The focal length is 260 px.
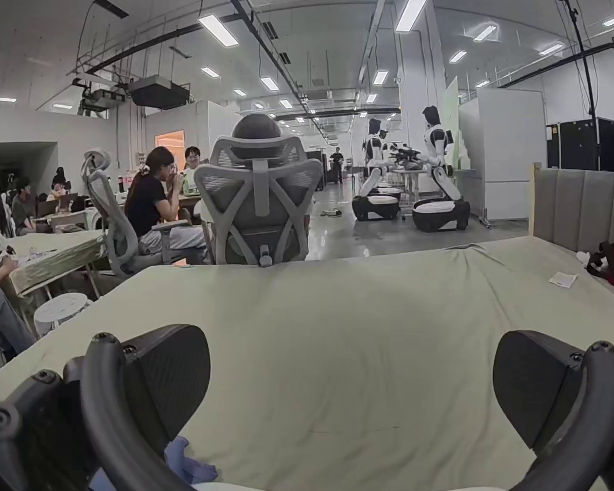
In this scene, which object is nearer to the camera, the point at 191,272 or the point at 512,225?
the point at 191,272

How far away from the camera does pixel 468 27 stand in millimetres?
4113

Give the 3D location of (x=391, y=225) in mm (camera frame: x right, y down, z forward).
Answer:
(1153, -269, 3454)

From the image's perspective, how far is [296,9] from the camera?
4516 millimetres

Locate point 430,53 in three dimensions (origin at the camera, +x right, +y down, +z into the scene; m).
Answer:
(2.719, -4.416, 4.402)

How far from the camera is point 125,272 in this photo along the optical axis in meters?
1.474

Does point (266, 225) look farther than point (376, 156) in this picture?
No

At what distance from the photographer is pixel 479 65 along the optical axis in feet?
15.336

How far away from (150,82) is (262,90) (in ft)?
10.937

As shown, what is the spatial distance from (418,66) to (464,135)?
301.6 cm

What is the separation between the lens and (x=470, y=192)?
3117mm

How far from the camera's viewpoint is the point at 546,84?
152.24 inches

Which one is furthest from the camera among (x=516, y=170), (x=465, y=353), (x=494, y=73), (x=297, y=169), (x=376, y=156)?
(x=494, y=73)

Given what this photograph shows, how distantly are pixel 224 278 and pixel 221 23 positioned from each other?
4.208m

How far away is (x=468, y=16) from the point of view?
3.932 metres

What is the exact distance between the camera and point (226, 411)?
418 millimetres

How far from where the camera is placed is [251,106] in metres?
7.068

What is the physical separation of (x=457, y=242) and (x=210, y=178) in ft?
7.927

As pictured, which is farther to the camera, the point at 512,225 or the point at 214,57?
the point at 214,57

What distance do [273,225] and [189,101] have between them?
22.657 feet

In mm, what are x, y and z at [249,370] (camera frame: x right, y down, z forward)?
(-130, 272, 531)

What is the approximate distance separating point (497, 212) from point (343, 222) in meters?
2.207

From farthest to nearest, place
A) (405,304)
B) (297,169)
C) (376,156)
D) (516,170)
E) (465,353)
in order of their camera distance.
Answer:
(376,156), (516,170), (297,169), (405,304), (465,353)
